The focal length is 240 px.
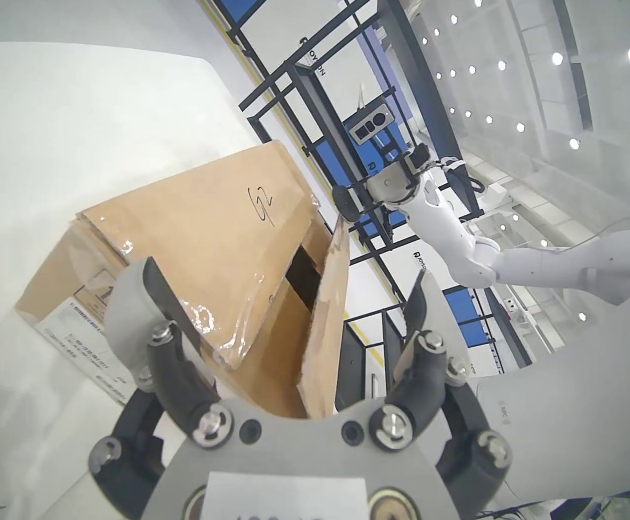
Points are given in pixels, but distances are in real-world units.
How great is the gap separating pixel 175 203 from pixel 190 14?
293.8 centimetres

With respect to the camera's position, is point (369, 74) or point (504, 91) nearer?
point (369, 74)

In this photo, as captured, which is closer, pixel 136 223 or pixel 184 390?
pixel 184 390

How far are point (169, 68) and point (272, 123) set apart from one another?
7.824 feet

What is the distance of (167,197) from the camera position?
14.4 cm

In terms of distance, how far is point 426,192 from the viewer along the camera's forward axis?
18.67 inches

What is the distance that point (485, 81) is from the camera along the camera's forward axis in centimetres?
436.6

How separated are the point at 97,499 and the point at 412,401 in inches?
10.53

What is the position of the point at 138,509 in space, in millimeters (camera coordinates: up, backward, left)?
(-62, -50, 44)

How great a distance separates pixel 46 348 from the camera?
17.2 centimetres

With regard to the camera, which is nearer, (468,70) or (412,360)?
(412,360)

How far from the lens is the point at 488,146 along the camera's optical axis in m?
5.153

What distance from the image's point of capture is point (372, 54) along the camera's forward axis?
90.51 inches

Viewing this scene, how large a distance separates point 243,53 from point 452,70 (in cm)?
431.1

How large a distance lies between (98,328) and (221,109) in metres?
0.582

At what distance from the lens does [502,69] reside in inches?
152.75

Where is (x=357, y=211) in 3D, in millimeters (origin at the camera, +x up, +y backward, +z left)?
(70, -353, -61)

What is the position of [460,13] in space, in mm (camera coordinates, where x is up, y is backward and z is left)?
(4222, -3846, -2515)

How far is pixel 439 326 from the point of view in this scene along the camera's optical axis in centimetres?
9.7

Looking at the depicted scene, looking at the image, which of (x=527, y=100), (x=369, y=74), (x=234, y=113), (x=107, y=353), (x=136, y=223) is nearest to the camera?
(x=136, y=223)

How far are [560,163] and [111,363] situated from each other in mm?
6069

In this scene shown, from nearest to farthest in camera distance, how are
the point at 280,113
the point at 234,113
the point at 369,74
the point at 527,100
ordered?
1. the point at 234,113
2. the point at 369,74
3. the point at 280,113
4. the point at 527,100

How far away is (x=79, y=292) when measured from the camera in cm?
12.9
